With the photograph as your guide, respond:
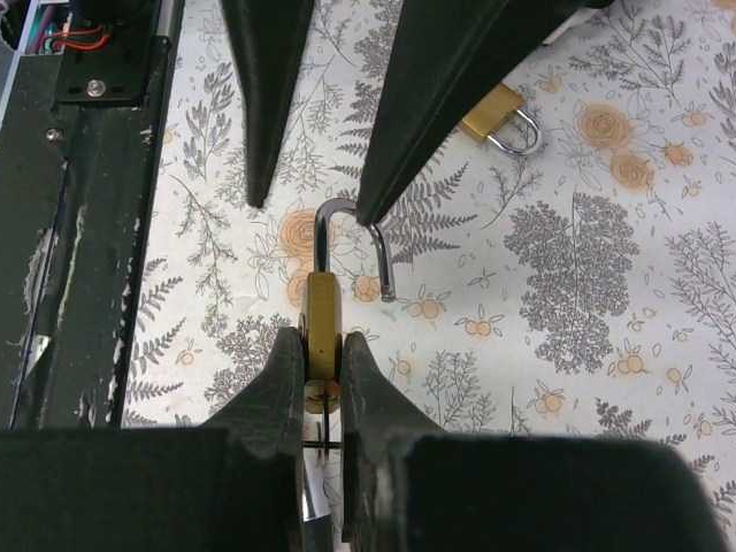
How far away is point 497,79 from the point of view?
0.360ft

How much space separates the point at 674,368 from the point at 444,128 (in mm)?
287

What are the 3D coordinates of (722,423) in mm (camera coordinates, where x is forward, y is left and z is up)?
(316, -214, -90)

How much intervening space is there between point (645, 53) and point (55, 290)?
1.580 feet

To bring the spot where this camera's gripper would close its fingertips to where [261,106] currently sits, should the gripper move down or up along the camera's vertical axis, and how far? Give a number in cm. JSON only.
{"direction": "up", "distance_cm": 5.8}

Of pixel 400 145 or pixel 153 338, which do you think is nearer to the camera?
pixel 400 145

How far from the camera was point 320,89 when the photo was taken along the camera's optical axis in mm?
391

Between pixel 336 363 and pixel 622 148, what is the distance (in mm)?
351

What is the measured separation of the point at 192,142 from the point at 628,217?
1.055ft

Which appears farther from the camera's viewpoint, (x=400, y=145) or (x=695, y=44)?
(x=695, y=44)

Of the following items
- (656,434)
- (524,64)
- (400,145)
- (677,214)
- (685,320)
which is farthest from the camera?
(524,64)

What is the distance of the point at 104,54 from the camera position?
38.4 cm

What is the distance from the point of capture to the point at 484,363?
0.32 m

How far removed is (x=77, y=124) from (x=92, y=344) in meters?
0.18

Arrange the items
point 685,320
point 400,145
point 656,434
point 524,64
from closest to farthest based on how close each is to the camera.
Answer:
1. point 400,145
2. point 656,434
3. point 685,320
4. point 524,64

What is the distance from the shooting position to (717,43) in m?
0.42

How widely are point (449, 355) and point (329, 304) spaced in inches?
7.99

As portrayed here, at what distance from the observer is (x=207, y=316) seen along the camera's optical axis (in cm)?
32.5

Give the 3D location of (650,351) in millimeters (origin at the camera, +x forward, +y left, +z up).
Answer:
(330, -179, -48)

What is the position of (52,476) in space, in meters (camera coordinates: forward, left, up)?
(0.031, 0.021, -0.013)

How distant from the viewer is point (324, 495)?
0.237 ft

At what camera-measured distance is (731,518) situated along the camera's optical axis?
0.30m

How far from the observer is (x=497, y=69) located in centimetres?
10.7

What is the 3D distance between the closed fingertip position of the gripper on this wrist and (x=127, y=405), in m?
0.22

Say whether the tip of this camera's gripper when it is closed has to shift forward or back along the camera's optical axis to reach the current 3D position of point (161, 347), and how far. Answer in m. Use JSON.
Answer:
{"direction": "forward", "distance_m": 0.167}

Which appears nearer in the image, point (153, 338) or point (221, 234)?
point (153, 338)

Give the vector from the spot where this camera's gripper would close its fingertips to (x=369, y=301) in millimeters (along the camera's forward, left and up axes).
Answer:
(184, -13, 3)
